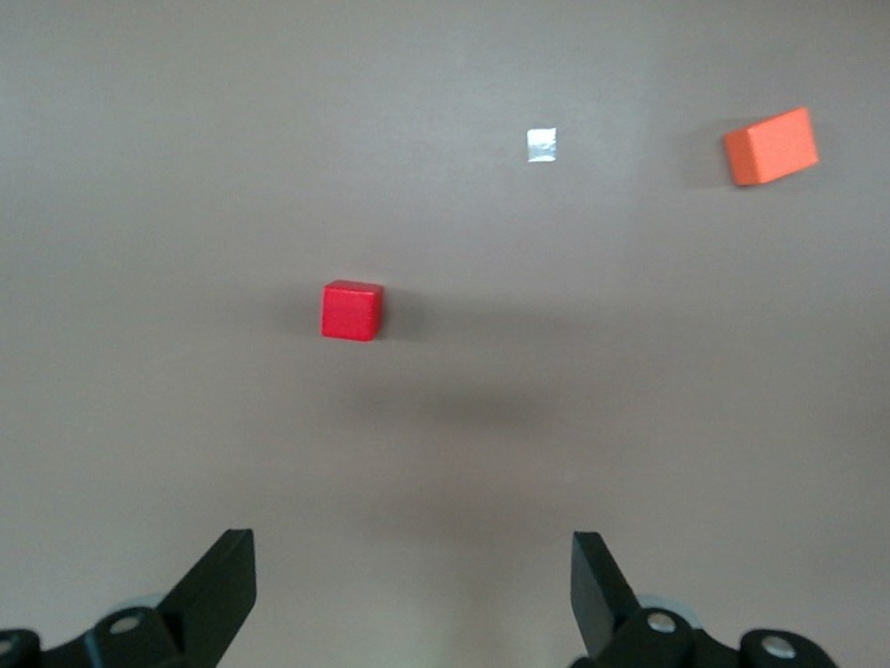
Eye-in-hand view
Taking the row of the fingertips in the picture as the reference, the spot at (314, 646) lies below it.
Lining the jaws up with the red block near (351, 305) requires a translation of 81 mm left and 64 mm up.
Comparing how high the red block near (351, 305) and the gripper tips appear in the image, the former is higher.
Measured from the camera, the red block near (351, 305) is 498 mm away.
